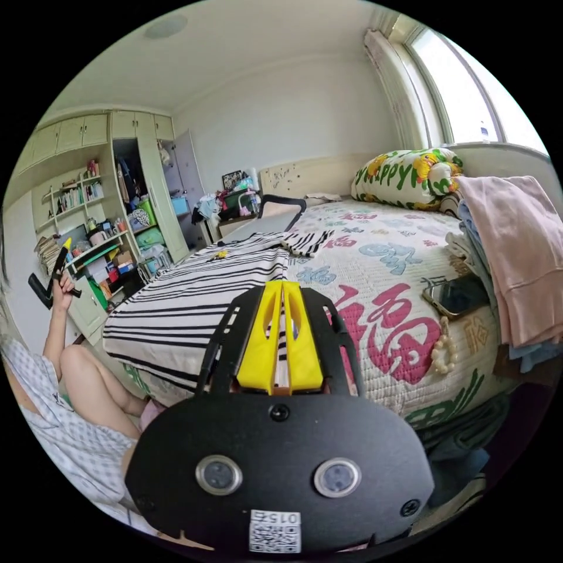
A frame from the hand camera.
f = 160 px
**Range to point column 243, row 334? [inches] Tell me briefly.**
Estimated at 3.0 inches.

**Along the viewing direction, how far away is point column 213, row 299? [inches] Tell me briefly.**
13.1 inches.

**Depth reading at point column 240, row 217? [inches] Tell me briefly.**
The camera is 76.7 inches from point column 240, row 217.

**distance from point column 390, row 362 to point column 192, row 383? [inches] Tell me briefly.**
~10.8 inches

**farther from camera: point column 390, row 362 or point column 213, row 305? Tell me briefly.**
Point column 213, row 305 is farther.

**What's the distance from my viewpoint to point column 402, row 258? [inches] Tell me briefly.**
Estimated at 13.0 inches.

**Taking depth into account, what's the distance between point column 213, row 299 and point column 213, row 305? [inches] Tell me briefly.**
approx 1.1 inches

